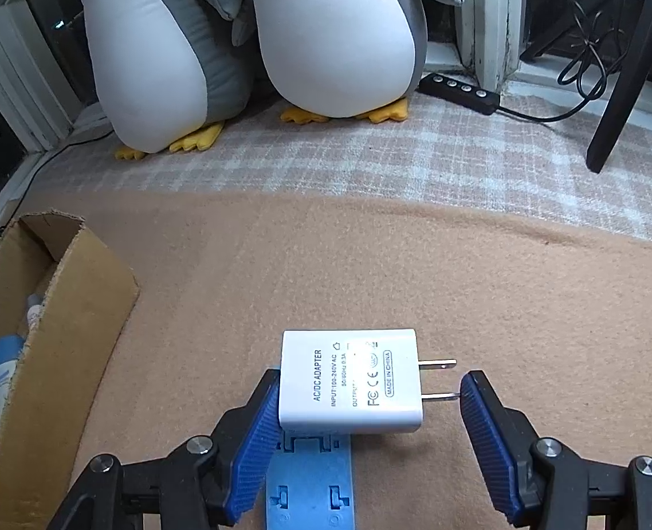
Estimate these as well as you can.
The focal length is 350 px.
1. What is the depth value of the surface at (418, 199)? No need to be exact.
I'd say 20 cm.
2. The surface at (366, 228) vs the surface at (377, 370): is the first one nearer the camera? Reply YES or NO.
NO.
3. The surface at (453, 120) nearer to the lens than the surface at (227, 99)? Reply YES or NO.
YES.
